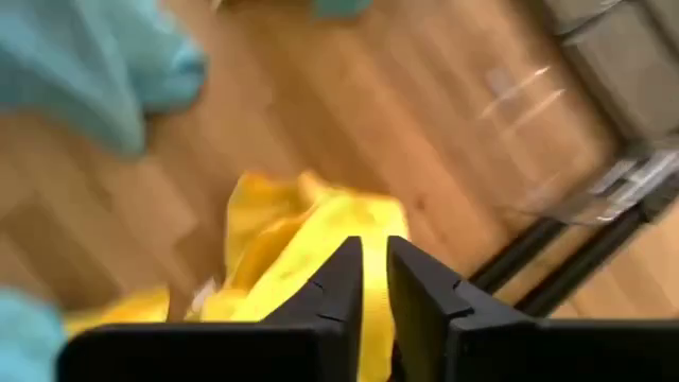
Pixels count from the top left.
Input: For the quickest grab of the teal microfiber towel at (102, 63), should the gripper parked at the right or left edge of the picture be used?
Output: left
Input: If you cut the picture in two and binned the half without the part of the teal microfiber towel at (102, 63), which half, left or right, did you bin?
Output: right
